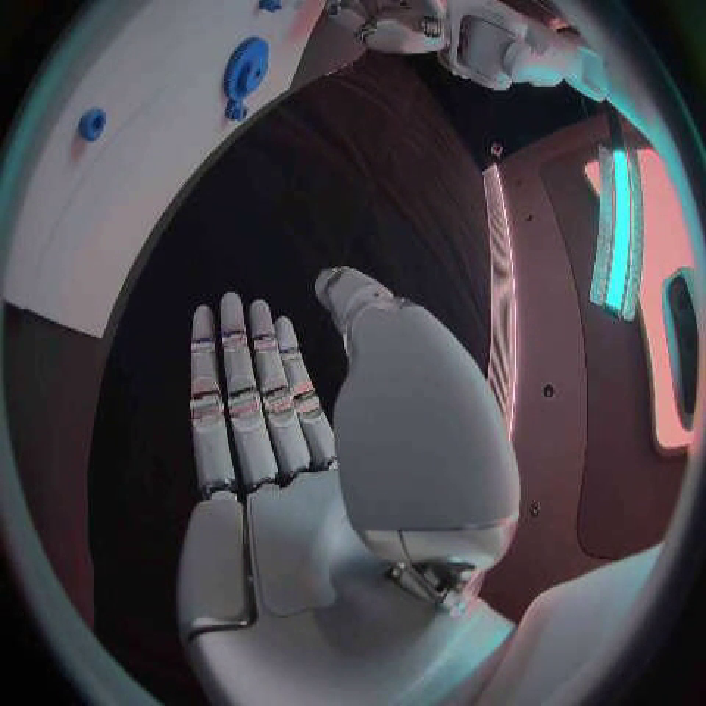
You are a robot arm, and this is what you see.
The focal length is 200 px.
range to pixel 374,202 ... 786 millimeters
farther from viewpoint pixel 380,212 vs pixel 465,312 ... pixel 465,312
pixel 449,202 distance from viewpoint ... 1150 millimeters
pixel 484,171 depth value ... 1650 millimeters
